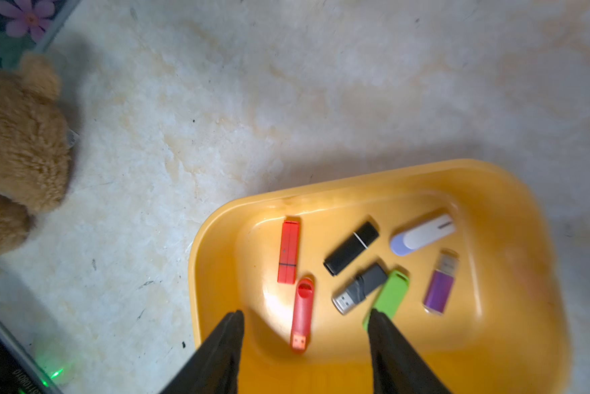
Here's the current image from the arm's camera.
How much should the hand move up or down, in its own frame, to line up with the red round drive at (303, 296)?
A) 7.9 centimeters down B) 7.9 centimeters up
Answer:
A
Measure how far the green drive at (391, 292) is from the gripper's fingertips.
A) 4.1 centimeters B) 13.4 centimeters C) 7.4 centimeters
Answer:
B
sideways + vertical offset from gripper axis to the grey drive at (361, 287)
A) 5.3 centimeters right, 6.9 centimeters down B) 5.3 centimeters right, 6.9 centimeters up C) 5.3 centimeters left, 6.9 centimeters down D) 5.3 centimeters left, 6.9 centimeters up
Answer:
A
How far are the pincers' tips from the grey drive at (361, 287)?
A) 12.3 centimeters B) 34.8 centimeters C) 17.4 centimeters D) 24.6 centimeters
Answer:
A
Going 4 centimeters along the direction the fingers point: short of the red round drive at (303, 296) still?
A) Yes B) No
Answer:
A
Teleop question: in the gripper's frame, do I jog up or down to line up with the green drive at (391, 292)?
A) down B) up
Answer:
A
